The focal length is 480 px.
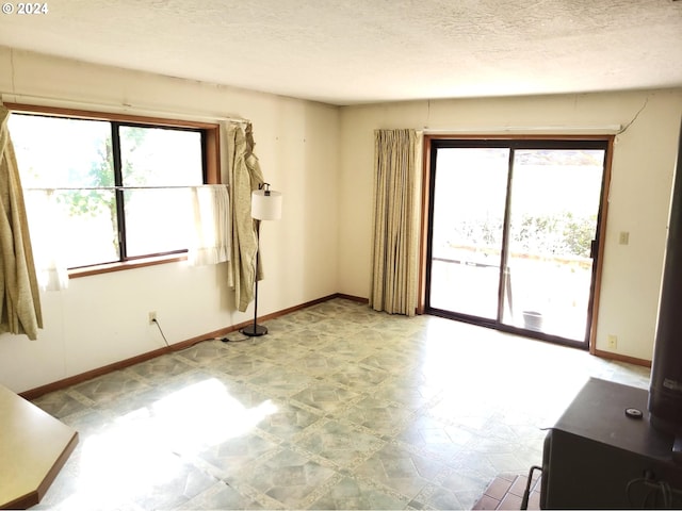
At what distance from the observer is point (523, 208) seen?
192 inches

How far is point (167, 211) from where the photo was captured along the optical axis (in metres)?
4.29

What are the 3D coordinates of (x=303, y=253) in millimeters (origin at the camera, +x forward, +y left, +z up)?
(5727, 455, 19)

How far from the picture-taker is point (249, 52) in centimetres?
302

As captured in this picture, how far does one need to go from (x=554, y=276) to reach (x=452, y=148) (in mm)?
1754

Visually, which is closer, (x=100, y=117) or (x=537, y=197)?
(x=100, y=117)

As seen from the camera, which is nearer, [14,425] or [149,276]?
[14,425]

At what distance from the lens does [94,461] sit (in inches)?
107

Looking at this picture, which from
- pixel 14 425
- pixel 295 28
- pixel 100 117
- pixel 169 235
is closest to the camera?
pixel 14 425

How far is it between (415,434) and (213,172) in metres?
2.97

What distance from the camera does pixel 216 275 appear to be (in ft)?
15.5

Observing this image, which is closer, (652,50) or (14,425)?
(14,425)

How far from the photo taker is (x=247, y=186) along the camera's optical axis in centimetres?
472

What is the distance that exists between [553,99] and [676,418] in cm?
377

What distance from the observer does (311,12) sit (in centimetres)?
216

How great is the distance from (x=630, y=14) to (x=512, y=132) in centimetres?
274

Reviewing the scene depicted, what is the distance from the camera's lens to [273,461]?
276cm

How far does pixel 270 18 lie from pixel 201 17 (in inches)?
13.2

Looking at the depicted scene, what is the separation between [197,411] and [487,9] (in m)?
2.96

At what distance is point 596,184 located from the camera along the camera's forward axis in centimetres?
448

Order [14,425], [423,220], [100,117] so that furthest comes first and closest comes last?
[423,220]
[100,117]
[14,425]

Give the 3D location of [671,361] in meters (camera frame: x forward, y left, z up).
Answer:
(1.45, -1.00, -0.32)

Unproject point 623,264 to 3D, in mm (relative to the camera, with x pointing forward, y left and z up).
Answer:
(4266, -2533, -81)
